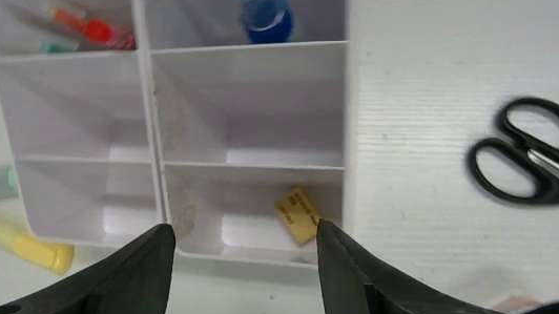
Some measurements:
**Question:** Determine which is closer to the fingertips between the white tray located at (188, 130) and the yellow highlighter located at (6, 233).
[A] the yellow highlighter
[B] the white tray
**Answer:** [B]

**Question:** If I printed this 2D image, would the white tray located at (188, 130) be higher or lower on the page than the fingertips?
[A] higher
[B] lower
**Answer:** [A]

